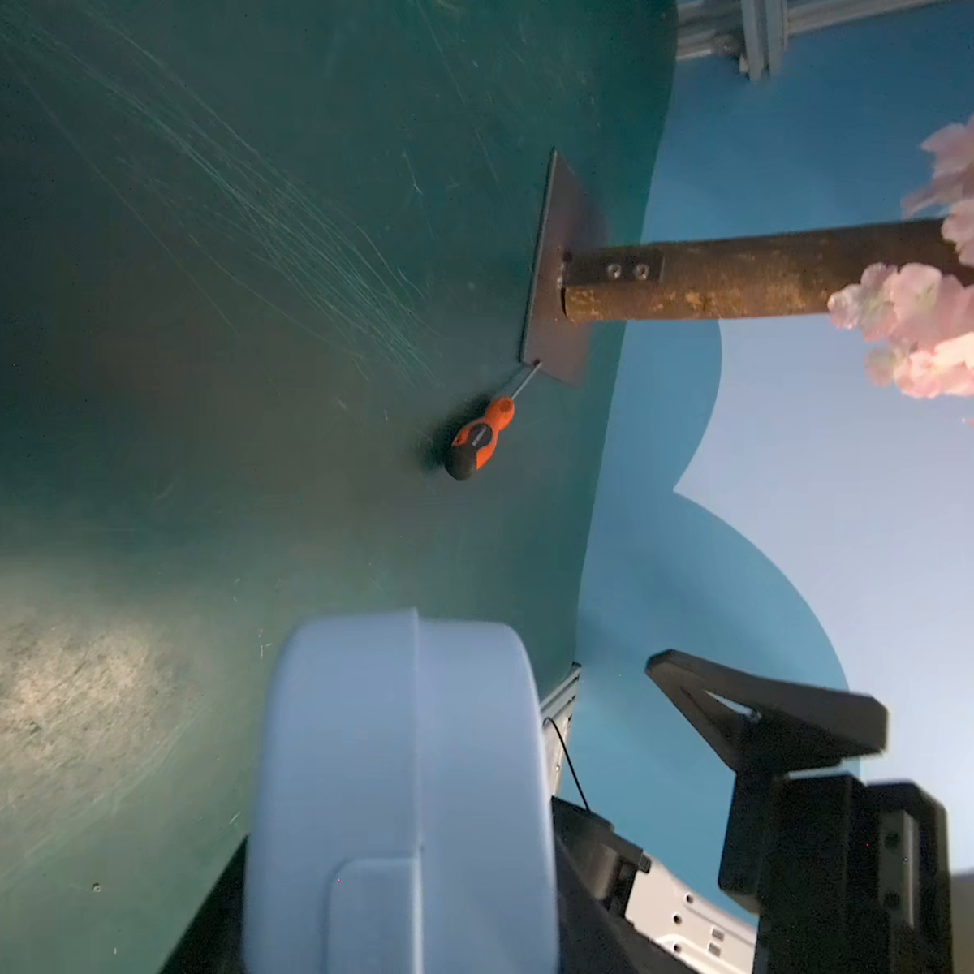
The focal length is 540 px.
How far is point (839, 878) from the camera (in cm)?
20.2
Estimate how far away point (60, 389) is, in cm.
17.2
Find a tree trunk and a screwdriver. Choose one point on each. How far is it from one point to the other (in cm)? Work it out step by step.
Tree trunk: pixel (773, 275), depth ≈ 36.4 cm
Screwdriver: pixel (471, 451), depth ≈ 35.6 cm
Difference in the image plane ≈ 23.2 cm
Depth difference = 36.4 - 35.6 = 0.8 cm
Distance = √(difference in the image plane² + depth difference²) = √(23.2² + 0.8²) = 23.2 cm
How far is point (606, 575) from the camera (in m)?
0.693
